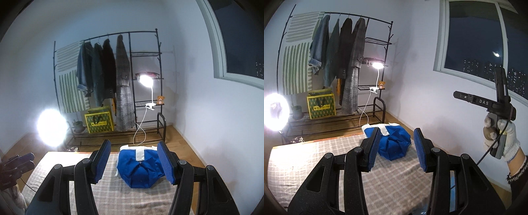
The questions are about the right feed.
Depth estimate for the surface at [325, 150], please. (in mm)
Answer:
About 480 mm from the camera.
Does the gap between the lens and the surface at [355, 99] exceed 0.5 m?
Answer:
yep
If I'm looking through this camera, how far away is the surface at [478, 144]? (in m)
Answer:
0.733 m.
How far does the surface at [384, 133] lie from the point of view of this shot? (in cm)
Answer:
Depth: 67.3 cm.
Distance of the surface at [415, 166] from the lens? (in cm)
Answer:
That's 53.2 cm.
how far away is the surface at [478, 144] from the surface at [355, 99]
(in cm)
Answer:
~141.9 cm
